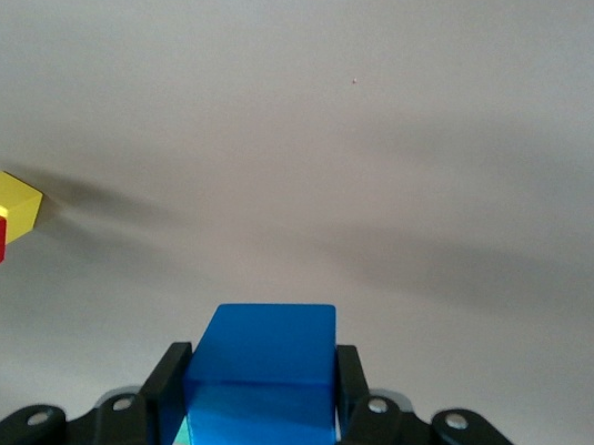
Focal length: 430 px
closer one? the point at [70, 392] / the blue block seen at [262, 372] the blue block seen at [262, 372]
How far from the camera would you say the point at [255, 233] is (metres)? 0.42 m
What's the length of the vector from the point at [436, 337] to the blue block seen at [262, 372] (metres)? 0.34 m
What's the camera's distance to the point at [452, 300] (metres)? 0.41 m
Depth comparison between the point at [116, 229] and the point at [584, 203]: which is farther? the point at [116, 229]
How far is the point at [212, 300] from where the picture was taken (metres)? 0.46 m
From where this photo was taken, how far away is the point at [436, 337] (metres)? 0.43 m
